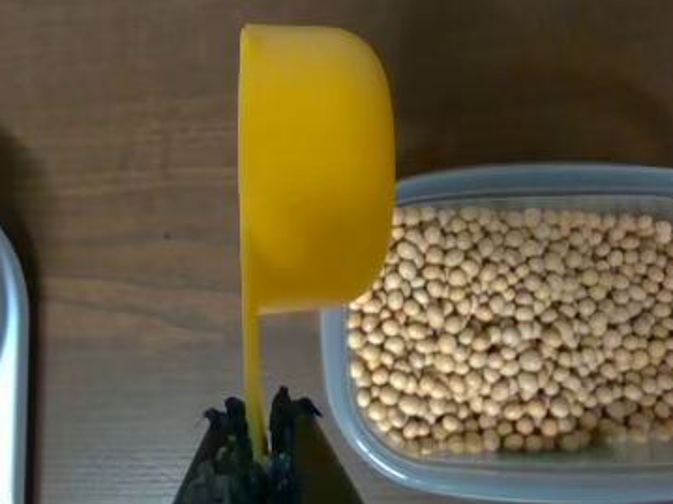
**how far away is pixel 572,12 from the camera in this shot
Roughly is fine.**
32 centimeters.

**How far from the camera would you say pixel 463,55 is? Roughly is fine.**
32 centimeters.

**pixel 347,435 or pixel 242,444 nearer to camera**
Pixel 242,444.

